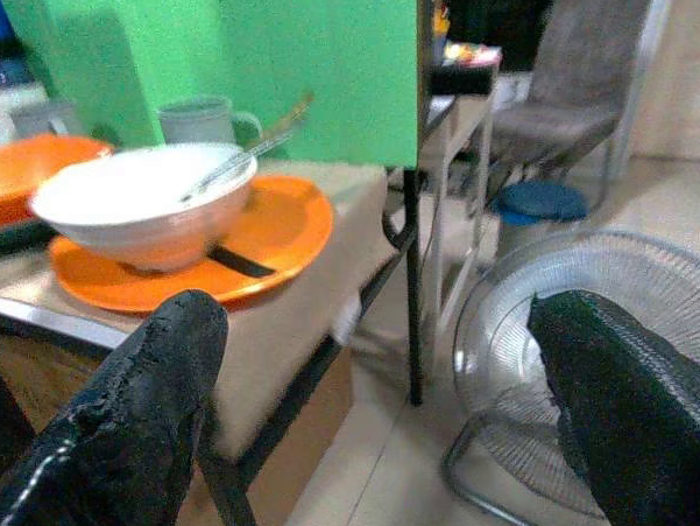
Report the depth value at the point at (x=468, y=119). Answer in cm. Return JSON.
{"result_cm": 98.9}
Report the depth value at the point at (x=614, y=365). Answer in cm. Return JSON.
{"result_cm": 7.3}
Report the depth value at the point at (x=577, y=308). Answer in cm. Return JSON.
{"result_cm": 8.6}
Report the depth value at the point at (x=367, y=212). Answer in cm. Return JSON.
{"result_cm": 47.8}
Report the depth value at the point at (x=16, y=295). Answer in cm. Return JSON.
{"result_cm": 35.0}
